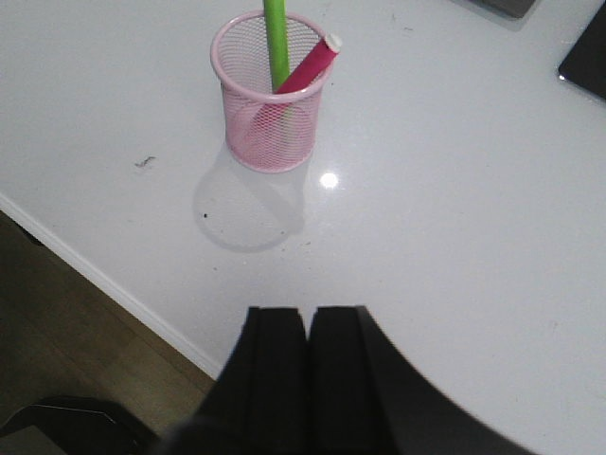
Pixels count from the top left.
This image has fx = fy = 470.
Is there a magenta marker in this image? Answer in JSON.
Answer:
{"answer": true}
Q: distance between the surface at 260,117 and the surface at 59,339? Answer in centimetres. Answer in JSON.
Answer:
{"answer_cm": 98.3}
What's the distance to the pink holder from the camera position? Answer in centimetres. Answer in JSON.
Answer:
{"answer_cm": 32.2}
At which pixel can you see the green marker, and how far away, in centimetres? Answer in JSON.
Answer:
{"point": [276, 43], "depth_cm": 35.4}
